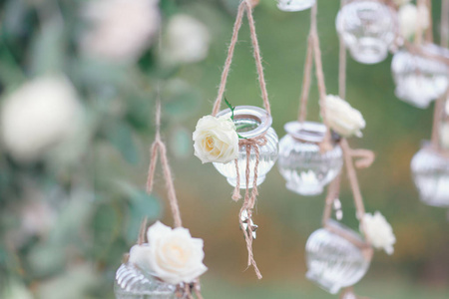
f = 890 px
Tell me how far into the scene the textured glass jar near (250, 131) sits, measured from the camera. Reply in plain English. It's 834 mm away.
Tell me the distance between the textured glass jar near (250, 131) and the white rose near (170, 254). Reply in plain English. My estimate is 145 mm.
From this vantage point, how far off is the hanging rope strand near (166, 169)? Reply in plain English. That's 823 mm.
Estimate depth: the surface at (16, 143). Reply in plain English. The depth is 764 mm.
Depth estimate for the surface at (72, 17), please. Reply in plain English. The depth is 808 mm.
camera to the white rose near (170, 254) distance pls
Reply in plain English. The depth is 769 mm.
